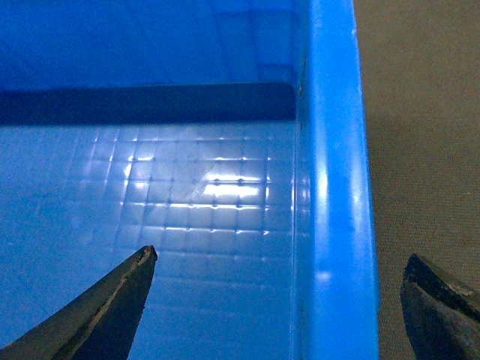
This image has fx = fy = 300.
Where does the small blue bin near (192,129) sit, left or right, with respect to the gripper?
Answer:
Left
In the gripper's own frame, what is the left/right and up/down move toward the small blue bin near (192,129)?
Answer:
62mm to the left and 25mm down
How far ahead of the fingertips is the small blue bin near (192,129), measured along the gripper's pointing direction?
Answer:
193mm
